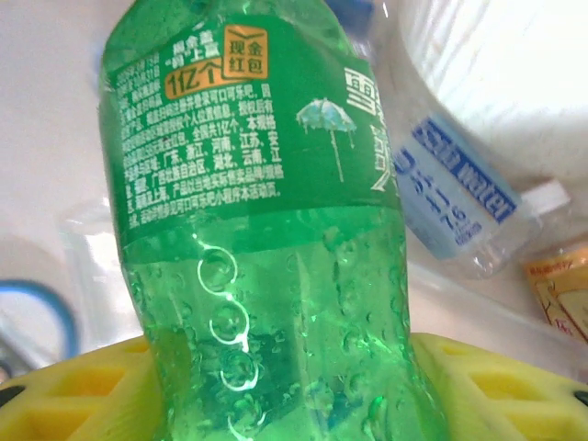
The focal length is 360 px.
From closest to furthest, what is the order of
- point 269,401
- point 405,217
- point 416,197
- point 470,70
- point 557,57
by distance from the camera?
point 269,401 < point 557,57 < point 470,70 < point 416,197 < point 405,217

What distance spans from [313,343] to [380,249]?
0.073 feet

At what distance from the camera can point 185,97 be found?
0.209 feet

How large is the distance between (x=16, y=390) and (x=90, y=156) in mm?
266

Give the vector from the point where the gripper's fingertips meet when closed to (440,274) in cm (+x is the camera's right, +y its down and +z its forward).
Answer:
(10.6, 0.5, 16.6)

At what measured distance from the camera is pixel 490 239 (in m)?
0.208

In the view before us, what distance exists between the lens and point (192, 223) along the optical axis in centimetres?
6.1

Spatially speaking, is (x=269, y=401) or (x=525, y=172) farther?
(x=525, y=172)

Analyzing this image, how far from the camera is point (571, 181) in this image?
0.235 meters

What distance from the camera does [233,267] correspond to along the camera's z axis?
6.1 cm

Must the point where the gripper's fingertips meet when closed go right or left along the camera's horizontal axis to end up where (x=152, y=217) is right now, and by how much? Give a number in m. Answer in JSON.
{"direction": "left", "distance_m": 0.026}

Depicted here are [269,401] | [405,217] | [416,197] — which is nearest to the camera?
[269,401]

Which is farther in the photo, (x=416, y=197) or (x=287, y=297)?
(x=416, y=197)

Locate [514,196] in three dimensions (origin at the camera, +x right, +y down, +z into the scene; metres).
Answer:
(0.132, -0.014, 0.213)

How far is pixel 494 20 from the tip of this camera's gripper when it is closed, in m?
0.158

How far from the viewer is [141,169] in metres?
0.066

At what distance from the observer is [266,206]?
61 mm

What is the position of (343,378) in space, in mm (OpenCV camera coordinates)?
(9, 27, 62)

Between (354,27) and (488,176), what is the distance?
0.492ft

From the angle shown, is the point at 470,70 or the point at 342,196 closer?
the point at 342,196

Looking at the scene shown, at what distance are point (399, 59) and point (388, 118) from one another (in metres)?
0.050

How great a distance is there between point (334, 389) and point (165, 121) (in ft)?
0.182

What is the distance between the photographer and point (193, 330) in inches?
2.44

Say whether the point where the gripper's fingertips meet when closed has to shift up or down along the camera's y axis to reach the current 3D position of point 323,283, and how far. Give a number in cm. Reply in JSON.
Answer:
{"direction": "up", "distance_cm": 2.3}

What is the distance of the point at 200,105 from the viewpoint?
2.49 inches

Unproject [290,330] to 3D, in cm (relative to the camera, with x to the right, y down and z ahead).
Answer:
(0.0, 1.9, 6.1)

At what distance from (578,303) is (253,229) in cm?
23.3
